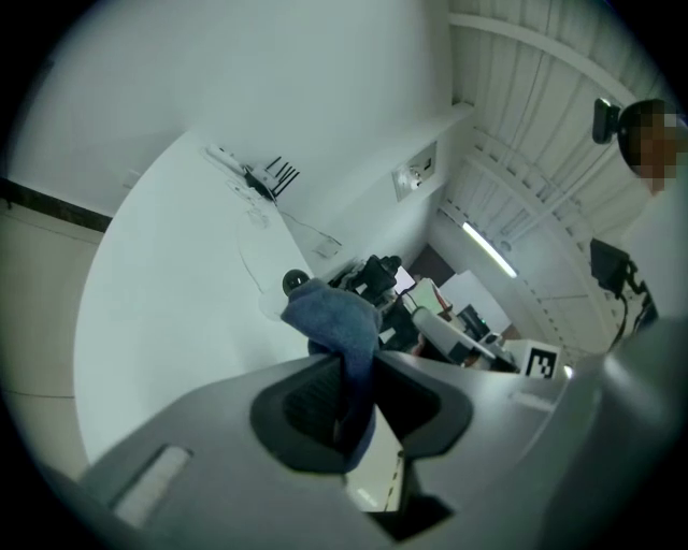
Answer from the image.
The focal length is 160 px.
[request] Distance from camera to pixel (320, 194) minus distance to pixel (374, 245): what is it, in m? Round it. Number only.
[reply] -1.1
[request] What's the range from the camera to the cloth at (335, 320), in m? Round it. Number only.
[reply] 0.1
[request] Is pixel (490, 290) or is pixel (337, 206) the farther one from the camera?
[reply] pixel (490, 290)
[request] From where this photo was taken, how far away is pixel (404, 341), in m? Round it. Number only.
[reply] 1.4
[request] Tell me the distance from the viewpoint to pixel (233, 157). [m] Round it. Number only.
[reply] 0.7
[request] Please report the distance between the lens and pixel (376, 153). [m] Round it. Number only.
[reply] 1.2
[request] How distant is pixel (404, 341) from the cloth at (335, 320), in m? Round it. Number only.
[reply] 1.5
